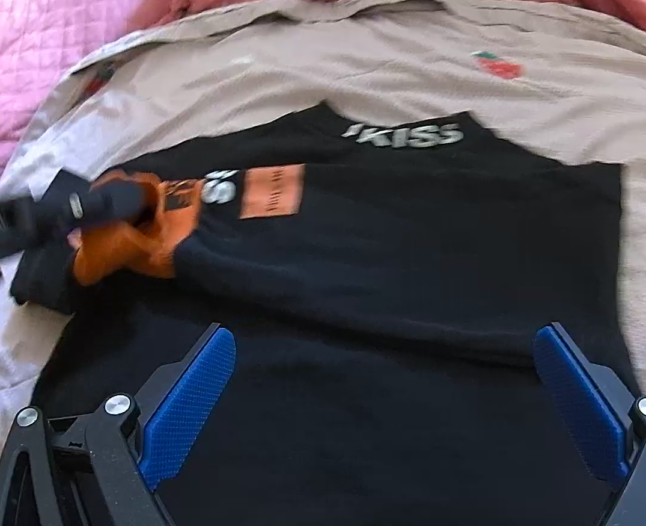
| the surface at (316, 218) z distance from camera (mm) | 254 |
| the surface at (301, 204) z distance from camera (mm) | 262 |
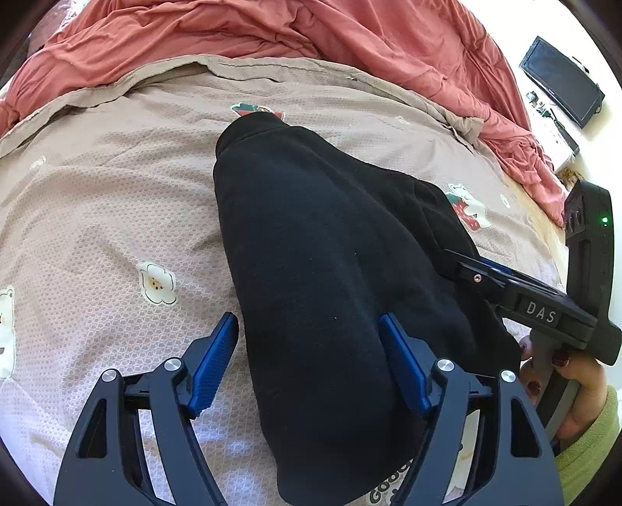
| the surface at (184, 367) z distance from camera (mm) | 67 |
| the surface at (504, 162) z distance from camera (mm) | 492 |
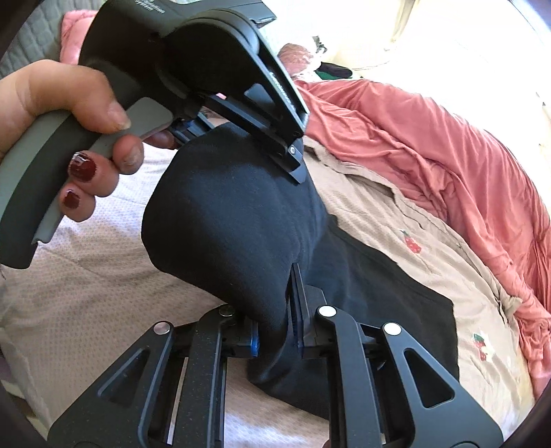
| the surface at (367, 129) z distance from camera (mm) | 522 |
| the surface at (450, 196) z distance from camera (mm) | 468 |
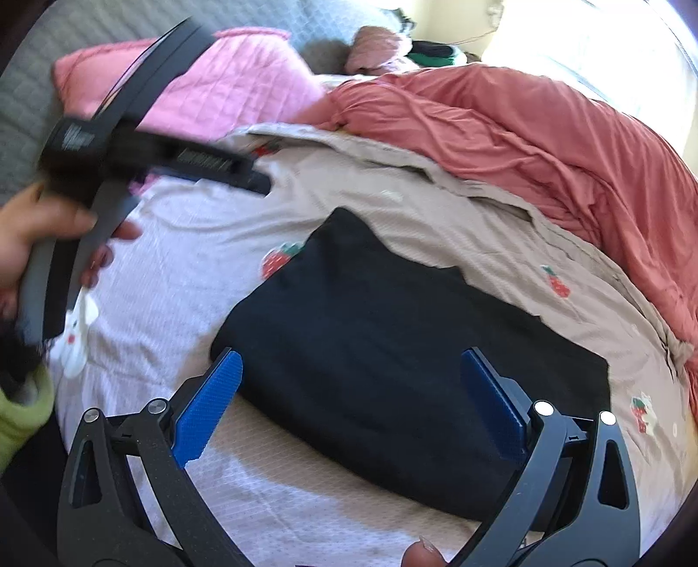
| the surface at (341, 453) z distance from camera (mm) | 153 |
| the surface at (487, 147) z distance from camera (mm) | 447 |
